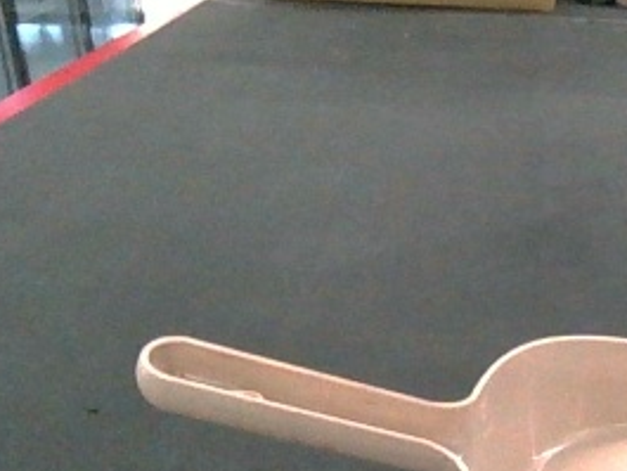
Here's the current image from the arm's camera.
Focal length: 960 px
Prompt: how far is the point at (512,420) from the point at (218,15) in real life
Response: 123.7 cm

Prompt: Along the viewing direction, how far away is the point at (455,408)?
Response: 36.7 cm

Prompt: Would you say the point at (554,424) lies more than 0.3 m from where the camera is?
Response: yes

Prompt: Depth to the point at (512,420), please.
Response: 41.1 cm

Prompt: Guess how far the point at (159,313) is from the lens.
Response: 62.2 cm

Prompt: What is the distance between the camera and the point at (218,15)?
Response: 155.6 cm

